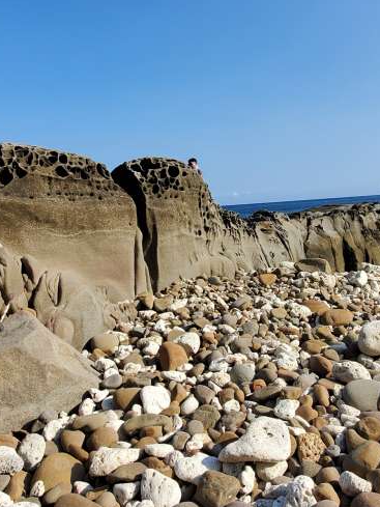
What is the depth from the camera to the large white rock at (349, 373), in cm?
339.5
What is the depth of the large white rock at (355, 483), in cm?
218.8
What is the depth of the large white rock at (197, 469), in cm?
236.5
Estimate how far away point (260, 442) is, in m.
2.385
